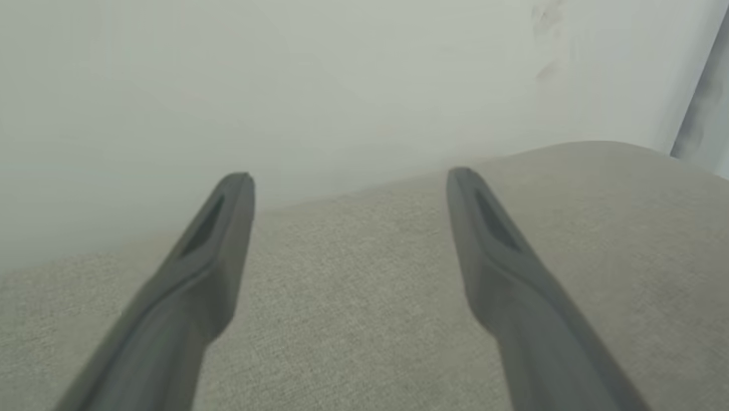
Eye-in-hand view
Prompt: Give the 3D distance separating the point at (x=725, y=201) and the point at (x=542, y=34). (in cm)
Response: 34.4 cm

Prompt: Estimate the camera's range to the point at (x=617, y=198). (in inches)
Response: 16.6 in

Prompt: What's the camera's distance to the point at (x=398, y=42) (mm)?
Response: 559 mm

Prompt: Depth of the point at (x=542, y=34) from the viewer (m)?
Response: 0.672 m

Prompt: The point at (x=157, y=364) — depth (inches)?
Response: 2.7 in

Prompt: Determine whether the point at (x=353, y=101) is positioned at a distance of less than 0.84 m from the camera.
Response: yes

